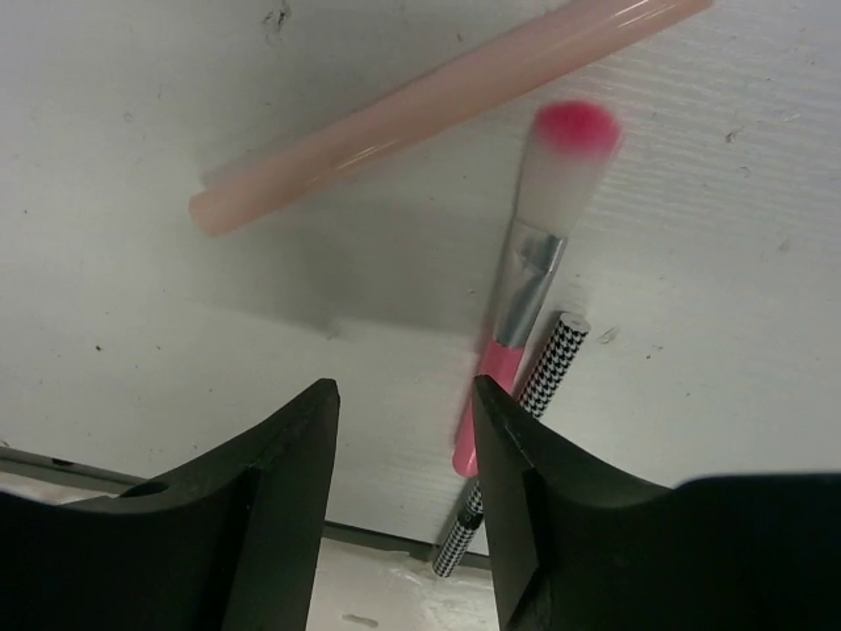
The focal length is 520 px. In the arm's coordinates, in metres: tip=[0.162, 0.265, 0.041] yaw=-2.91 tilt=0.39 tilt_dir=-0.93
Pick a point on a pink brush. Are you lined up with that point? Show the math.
Pink brush: at (530, 270)
Spot straight below the gripper: (415, 352)
Error right in the image ≈ 0.032 m
Error up in the image ≈ 0.031 m
Image right, in the arm's axes = (cos(yaw), sin(yaw)) = (cos(-2.91), sin(-2.91)) = (-0.973, -0.230)
Image up, in the arm's axes = (-sin(yaw), cos(yaw)) = (0.230, -0.973)
Move = error right × image right + error up × image up = 0.032 × (-0.973, -0.230) + 0.031 × (0.230, -0.973) = (-0.024, -0.038) m
New position = tip + move = (0.162, 0.265) + (-0.024, -0.038) = (0.138, 0.227) m
Length of the move = √((-0.024)² + (-0.038)²) = 0.045 m
Lined up (within 0.02 m)? 0.045 ≥ 0.02, so no
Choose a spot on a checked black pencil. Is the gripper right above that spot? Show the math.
Checked black pencil: at (557, 355)
Spot straight below the gripper: (415, 352)
Error right in the image ≈ 0.043 m
Error up in the image ≈ 0.004 m
Image right, in the arm's axes = (cos(yaw), sin(yaw)) = (cos(-2.91), sin(-2.91)) = (-0.973, -0.230)
Image up, in the arm's axes = (-sin(yaw), cos(yaw)) = (0.230, -0.973)
Move = error right × image right + error up × image up = 0.043 × (-0.973, -0.230) + 0.004 × (0.230, -0.973) = (-0.041, -0.014) m
New position = tip + move = (0.162, 0.265) + (-0.041, -0.014) = (0.121, 0.251) m
Length of the move = √((-0.041)² + (-0.014)²) = 0.043 m
Lined up (within 0.02 m)? 0.043 ≥ 0.02, so no
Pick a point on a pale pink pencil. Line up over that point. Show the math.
Pale pink pencil: at (447, 105)
Spot straight below the gripper: (415, 352)
Error right in the image ≈ 0.010 m
Error up in the image ≈ 0.074 m
Image right, in the arm's axes = (cos(yaw), sin(yaw)) = (cos(-2.91), sin(-2.91)) = (-0.973, -0.230)
Image up, in the arm's axes = (-sin(yaw), cos(yaw)) = (0.230, -0.973)
Move = error right × image right + error up × image up = 0.010 × (-0.973, -0.230) + 0.074 × (0.230, -0.973) = (0.007, -0.074) m
New position = tip + move = (0.162, 0.265) + (0.007, -0.074) = (0.169, 0.191) m
Length of the move = √(0.007² + (-0.074)²) = 0.074 m
Lined up before the move (within 0.02 m)? 0.074 ≥ 0.02, so no
